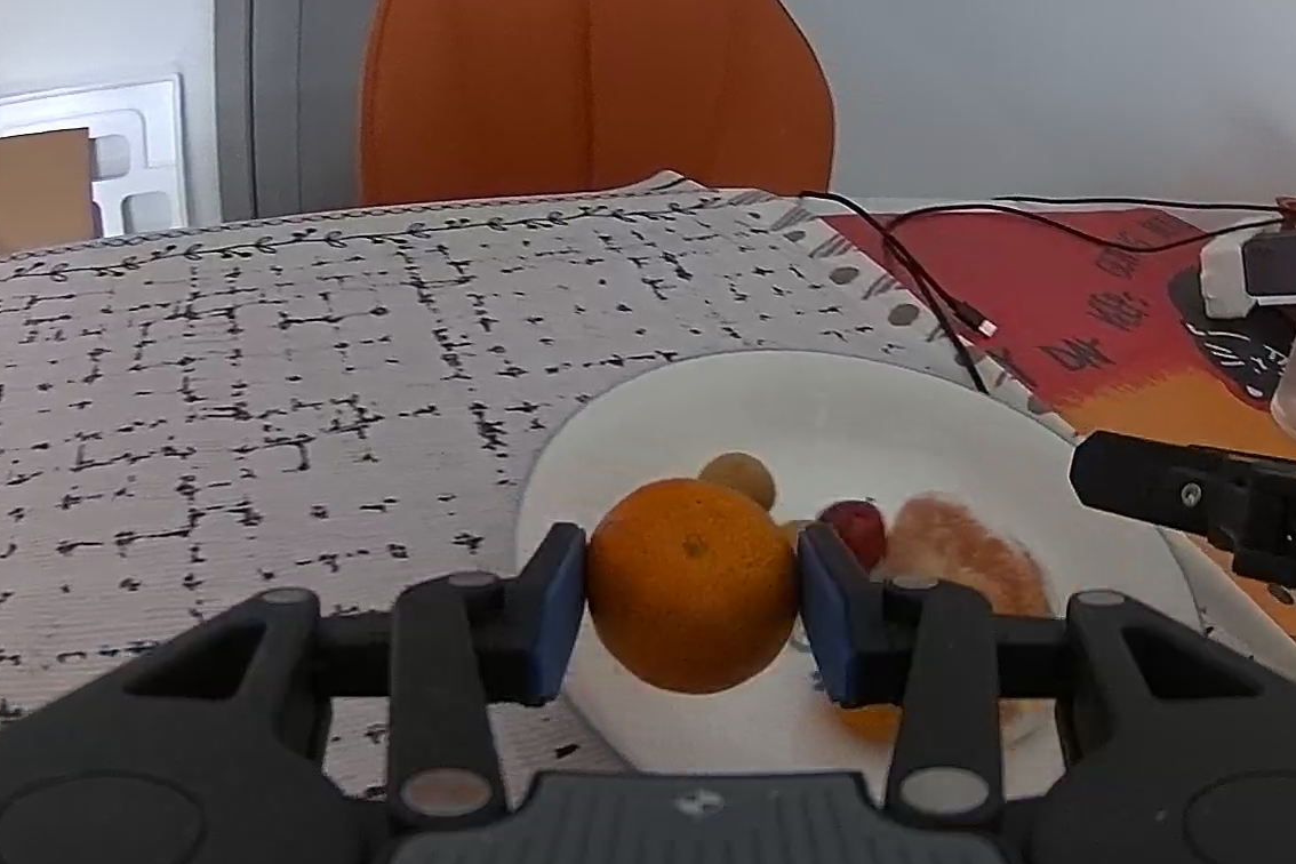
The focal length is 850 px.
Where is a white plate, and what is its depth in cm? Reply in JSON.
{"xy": [841, 426], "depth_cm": 30.9}
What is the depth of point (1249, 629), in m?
0.260
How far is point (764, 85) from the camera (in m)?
0.817
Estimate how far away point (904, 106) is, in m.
1.151
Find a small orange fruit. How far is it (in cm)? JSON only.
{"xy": [689, 576], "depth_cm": 13.1}
